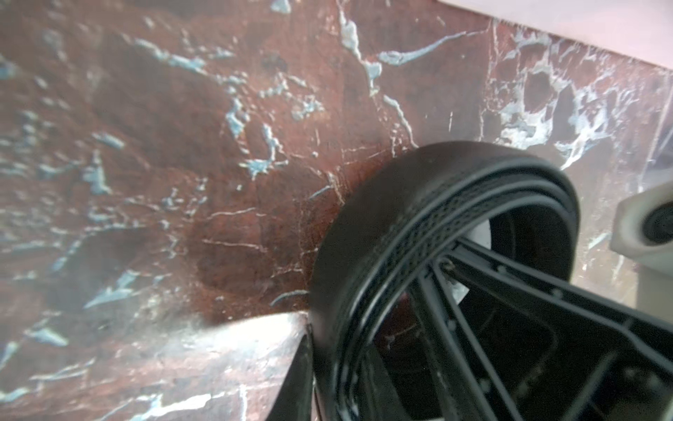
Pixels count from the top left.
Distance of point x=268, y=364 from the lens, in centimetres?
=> 11.0 cm
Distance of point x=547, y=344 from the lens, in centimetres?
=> 7.8 cm
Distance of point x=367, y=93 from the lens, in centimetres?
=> 9.4 cm
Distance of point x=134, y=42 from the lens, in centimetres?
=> 6.4 cm
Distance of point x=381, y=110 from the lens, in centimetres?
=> 9.9 cm
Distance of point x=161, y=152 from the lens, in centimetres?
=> 7.3 cm
